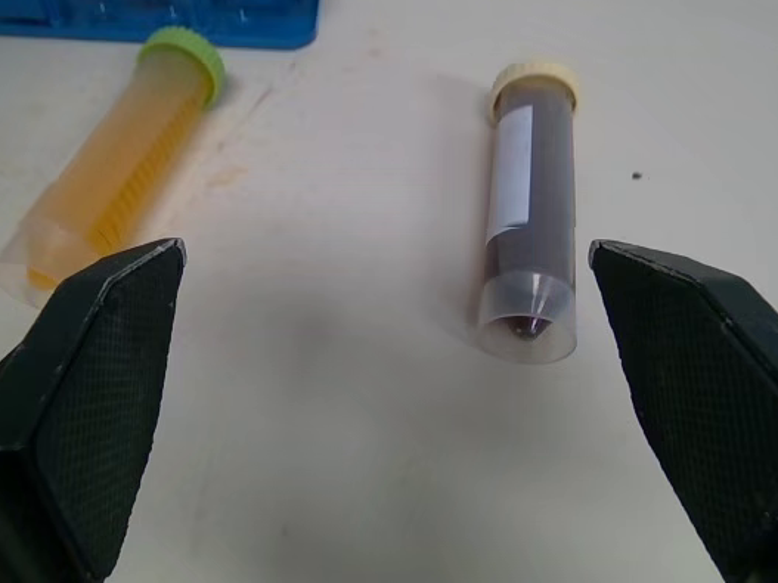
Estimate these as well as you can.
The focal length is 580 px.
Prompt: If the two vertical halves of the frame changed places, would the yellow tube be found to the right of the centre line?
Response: Yes

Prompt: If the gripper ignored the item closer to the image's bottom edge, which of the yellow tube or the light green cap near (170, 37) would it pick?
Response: The light green cap

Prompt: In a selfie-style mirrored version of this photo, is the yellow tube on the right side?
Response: Yes

